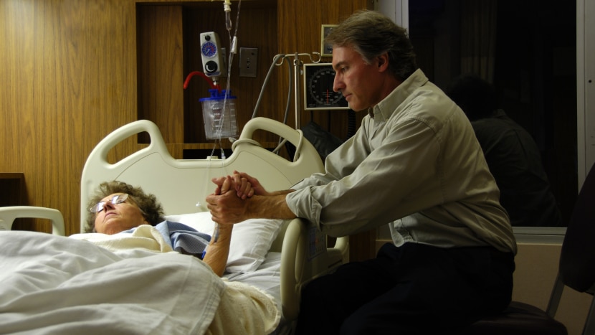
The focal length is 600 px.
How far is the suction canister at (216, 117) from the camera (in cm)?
308.2
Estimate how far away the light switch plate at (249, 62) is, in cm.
333.0
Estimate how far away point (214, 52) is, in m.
3.059
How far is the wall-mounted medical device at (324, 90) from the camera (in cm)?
291.2
